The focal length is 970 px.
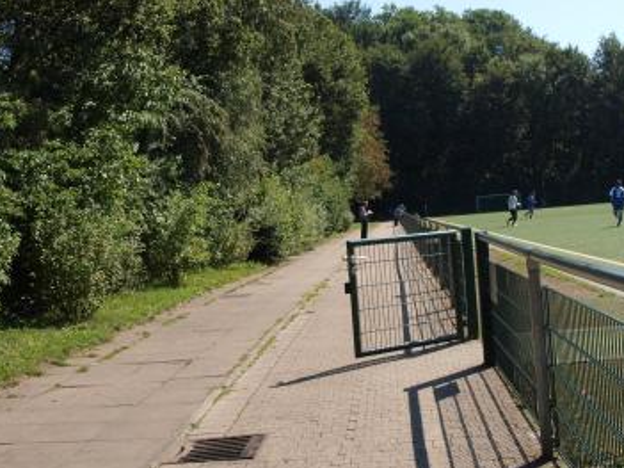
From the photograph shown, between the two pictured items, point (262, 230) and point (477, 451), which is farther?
point (262, 230)

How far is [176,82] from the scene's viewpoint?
20850mm

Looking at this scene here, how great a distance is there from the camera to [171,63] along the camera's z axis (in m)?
25.7

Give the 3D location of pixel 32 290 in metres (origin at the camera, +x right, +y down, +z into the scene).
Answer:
(-4.20, 0.85, 14.78)

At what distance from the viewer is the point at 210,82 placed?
27.9 meters

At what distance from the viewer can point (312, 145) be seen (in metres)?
47.2

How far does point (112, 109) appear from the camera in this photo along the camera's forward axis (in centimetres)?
1920

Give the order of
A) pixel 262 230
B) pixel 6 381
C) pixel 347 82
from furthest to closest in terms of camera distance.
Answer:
1. pixel 347 82
2. pixel 262 230
3. pixel 6 381

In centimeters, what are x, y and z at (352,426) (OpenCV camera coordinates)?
(32, 147, 748)

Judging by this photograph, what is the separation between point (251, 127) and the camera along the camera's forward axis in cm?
2938

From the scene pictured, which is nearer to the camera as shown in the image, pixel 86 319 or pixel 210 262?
pixel 86 319

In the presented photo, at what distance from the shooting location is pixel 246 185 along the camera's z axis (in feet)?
95.2

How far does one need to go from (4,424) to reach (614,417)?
5687mm

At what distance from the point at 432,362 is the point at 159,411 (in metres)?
3.02

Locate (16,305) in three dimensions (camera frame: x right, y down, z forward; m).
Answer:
(-4.45, 1.07, 14.84)

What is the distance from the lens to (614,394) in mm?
4366

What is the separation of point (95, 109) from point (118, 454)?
42.6 feet

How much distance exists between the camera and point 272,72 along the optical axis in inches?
1546

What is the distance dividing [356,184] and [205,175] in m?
45.4

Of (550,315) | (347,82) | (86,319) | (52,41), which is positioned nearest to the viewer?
(550,315)

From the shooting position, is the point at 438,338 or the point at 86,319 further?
the point at 86,319

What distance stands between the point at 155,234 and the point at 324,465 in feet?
47.8

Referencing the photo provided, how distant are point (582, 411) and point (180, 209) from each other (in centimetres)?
1640
